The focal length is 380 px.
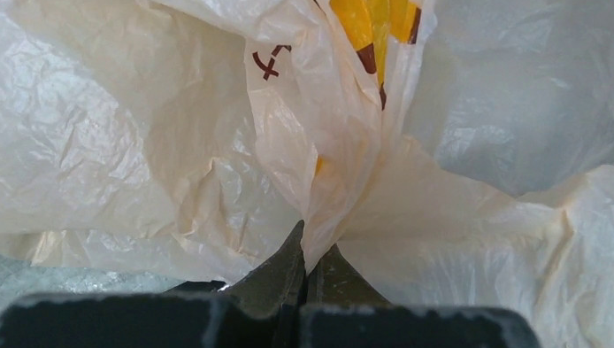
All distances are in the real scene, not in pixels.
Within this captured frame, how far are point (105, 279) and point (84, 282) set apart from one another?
0.042 ft

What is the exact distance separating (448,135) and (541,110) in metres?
0.075

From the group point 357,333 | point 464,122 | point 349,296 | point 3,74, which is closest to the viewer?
point 357,333

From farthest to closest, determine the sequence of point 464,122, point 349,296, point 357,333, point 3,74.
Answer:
point 464,122 > point 3,74 > point 349,296 > point 357,333

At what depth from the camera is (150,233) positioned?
0.187m

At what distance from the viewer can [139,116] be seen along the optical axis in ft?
0.581

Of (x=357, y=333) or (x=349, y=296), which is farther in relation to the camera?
(x=349, y=296)

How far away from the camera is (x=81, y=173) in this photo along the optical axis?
6.88 inches

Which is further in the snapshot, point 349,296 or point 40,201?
point 40,201

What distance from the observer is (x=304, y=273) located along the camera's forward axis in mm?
94

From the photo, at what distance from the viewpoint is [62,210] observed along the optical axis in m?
0.176

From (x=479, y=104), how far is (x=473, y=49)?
0.114ft

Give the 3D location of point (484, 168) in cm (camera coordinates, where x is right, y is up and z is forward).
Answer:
(11.1, 0.3, 23.2)

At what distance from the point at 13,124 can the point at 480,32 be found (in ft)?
0.825

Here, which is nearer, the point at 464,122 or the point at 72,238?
the point at 72,238

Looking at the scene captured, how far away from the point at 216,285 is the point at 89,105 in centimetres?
10.7

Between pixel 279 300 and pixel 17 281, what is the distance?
0.536 ft

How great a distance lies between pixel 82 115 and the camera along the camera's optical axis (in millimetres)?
174

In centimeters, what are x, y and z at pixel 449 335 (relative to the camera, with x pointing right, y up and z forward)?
(1.2, -1.4, 3.1)

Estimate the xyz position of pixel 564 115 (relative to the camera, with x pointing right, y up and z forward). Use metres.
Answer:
(0.176, 0.040, 0.250)

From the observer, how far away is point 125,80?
0.176 meters

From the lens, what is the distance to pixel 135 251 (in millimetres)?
192

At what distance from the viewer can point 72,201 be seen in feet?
0.577
